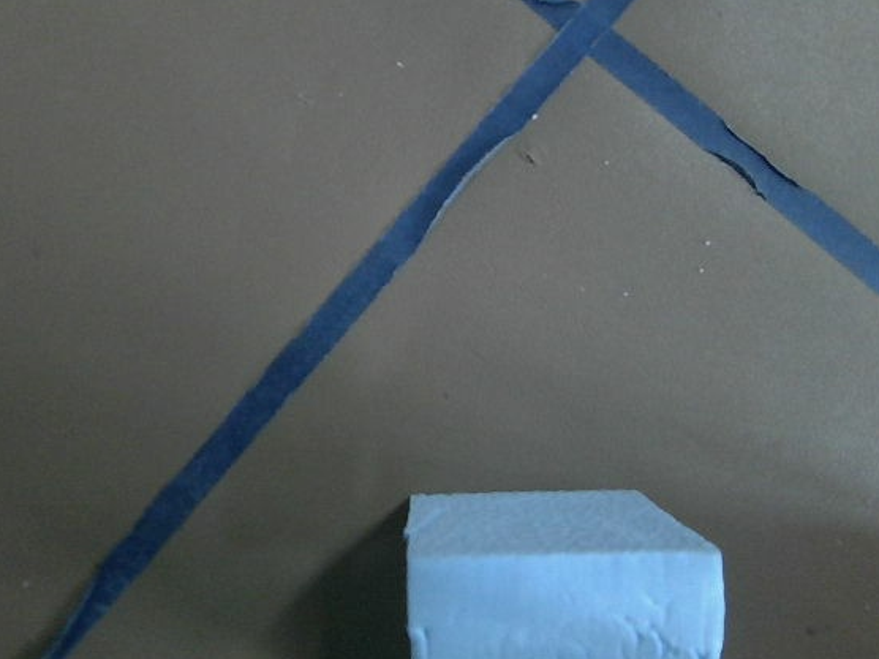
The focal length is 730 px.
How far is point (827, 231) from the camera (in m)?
0.199
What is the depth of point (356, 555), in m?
0.193
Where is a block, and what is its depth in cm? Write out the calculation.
Position in the image: (584, 588)
Opposite edges: (408, 591), (723, 591)
Size in pixels = 723 - 408 = 315 px
Real size ≈ 5.7 cm
Distance = focal length * real size / size in pixels = 730 * 5.7 / 315 = 13.2 cm
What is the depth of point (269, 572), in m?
0.192
